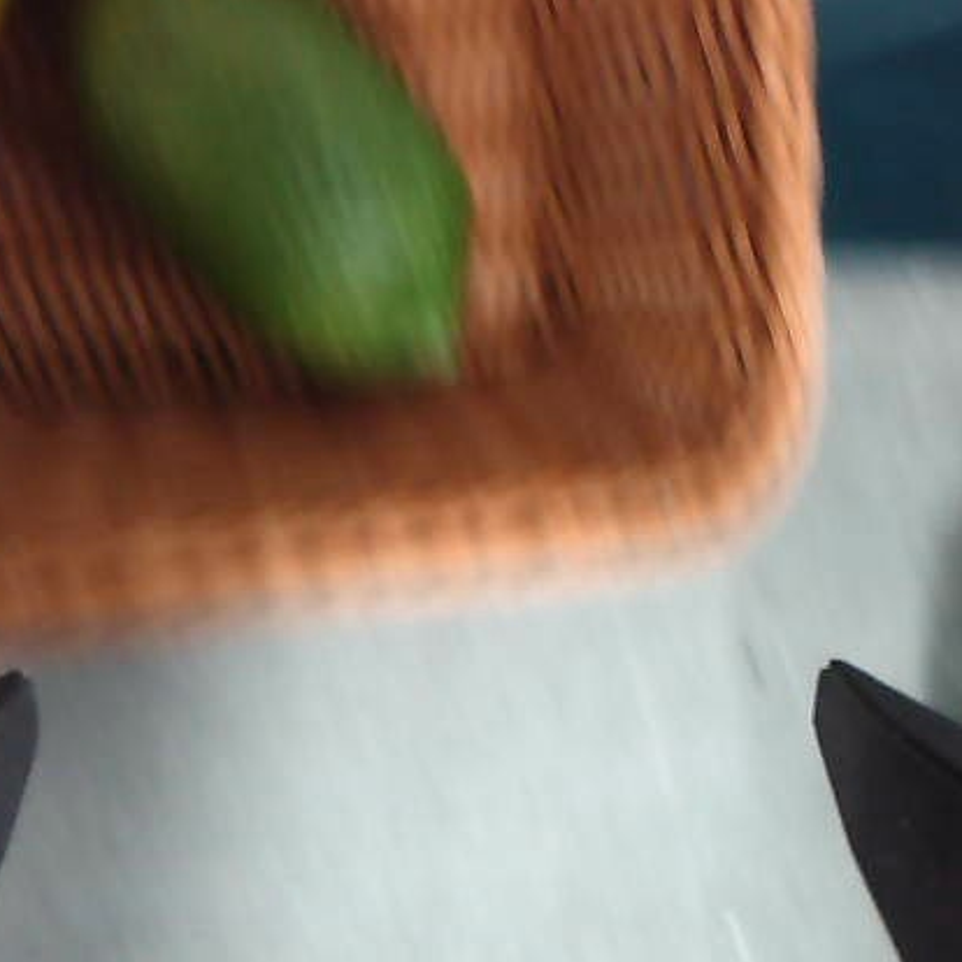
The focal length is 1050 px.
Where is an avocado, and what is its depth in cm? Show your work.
Position in the image: (280, 149)
Edge pixels: (178, 252), (380, 60)
Apparent size = √((380 - 178)² + (252 - 60)²) = 279 px
Physical size ≈ 4.9 cm
Distance = focal length × physical size / apparent size = 1050 × 4.9 / 279 = 18.4 cm
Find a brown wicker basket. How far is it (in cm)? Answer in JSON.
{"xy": [600, 444], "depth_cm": 20.9}
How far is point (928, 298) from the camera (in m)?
0.28
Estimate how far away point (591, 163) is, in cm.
22.7
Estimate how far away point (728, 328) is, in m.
0.20
